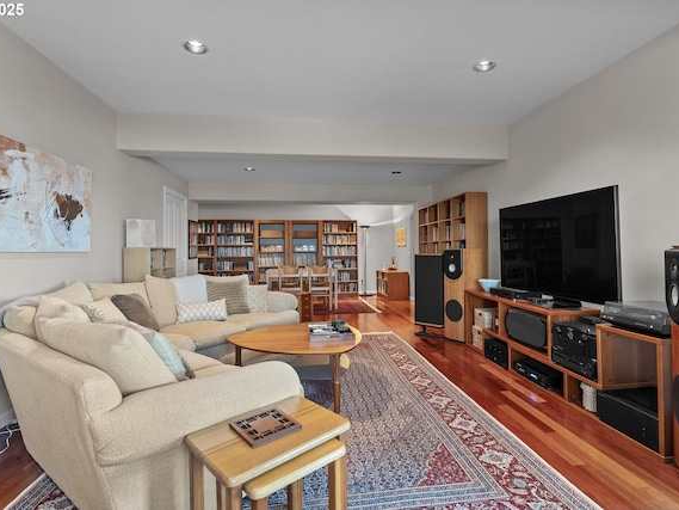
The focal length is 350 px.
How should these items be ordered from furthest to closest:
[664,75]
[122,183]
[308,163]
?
[308,163], [122,183], [664,75]

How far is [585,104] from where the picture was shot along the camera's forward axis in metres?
2.90

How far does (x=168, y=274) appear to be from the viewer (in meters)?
4.65

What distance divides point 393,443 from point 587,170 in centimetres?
267

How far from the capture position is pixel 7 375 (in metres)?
1.81

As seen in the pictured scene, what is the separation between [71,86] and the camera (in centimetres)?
296

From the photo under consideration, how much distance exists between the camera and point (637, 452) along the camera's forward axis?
1.89 m

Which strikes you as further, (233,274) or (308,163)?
(233,274)

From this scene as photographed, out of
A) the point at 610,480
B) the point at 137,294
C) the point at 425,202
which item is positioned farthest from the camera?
the point at 425,202

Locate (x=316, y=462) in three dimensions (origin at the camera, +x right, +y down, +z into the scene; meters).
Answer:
(-0.07, 0.65, 1.11)

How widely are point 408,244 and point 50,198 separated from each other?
641cm

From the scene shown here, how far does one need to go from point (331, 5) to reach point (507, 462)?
2.69m

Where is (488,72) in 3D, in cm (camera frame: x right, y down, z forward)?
(119, -146, 278)

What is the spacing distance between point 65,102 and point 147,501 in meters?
3.06

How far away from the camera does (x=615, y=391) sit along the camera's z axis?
2214 millimetres

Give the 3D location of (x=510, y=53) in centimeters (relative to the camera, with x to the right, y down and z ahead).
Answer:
(123, -145, 249)

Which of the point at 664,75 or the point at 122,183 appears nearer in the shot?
the point at 664,75

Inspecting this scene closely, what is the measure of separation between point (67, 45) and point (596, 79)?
13.0 feet

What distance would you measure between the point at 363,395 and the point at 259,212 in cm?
688

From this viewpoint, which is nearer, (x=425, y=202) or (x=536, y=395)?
(x=536, y=395)

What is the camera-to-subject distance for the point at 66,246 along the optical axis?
290cm

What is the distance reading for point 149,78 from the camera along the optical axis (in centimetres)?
293

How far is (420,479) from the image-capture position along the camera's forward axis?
1.71m
